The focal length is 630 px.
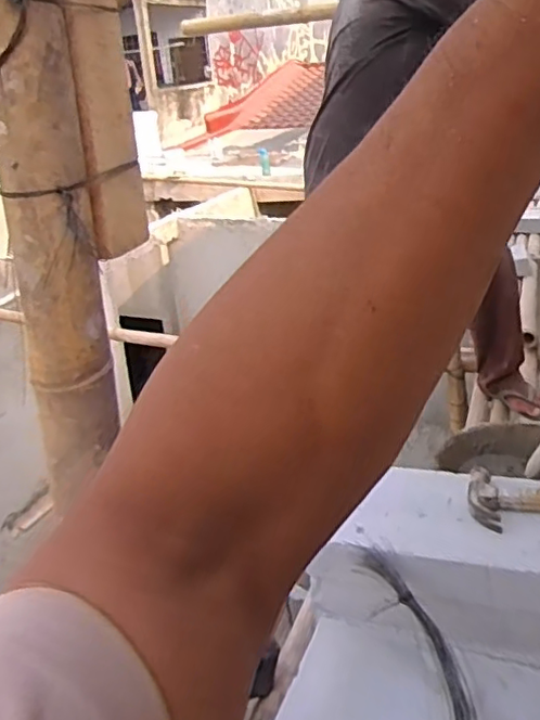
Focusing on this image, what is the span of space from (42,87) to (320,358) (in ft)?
1.007

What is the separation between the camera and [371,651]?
1.129 metres

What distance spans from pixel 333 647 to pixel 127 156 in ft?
2.989

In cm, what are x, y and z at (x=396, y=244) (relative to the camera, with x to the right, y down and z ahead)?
(4.1, -3.8, 19.9)

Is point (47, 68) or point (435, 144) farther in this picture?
point (47, 68)

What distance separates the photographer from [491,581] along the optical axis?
1024mm

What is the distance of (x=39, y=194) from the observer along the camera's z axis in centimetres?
42.2

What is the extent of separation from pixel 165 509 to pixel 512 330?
1707 millimetres

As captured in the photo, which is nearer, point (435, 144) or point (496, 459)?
point (435, 144)

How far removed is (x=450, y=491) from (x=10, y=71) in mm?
994

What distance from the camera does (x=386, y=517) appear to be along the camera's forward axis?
44.67 inches

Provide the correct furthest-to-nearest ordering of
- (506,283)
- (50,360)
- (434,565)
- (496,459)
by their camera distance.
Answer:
(506,283)
(496,459)
(434,565)
(50,360)

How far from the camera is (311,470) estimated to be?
22.7cm

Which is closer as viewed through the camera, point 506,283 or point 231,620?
point 231,620

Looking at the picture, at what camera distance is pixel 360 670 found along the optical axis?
1.108 m

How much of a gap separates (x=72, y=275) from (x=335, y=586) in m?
0.869

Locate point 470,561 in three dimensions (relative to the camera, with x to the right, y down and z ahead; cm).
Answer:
(29.9, 27.7, 103.2)

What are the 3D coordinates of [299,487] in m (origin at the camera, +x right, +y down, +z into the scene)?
(0.011, 0.039, 0.230)

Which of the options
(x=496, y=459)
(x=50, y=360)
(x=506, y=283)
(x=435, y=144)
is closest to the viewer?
(x=435, y=144)

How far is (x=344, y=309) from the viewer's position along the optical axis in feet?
0.678

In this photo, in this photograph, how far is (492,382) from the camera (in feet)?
6.227

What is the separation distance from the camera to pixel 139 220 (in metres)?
0.510
